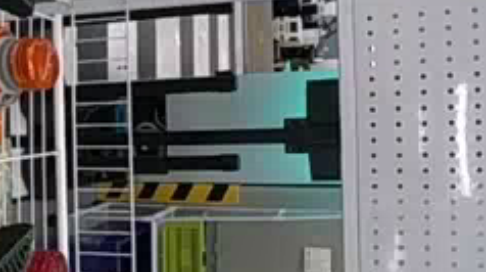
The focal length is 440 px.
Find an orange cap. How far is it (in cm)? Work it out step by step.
Location: (35, 66)
Edge pixels: (35, 39), (35, 88)
Size in the image = 88 - 39 = 49 px
Actual size: about 3.4 cm
Distance = focal length * actual size / size in the image = 440 * 3.4 / 49 = 30.5 cm
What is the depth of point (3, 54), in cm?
30.6
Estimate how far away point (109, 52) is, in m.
2.308
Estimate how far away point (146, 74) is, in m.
2.732
